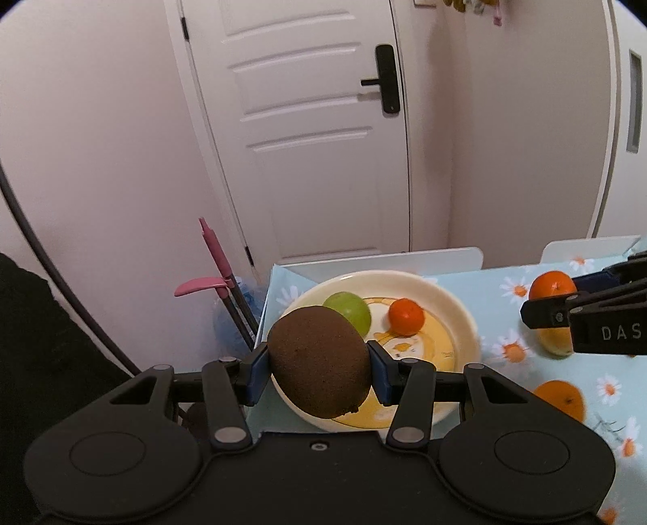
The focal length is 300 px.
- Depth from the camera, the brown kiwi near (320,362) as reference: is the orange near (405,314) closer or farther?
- Farther.
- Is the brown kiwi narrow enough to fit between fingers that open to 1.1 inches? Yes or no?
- No.
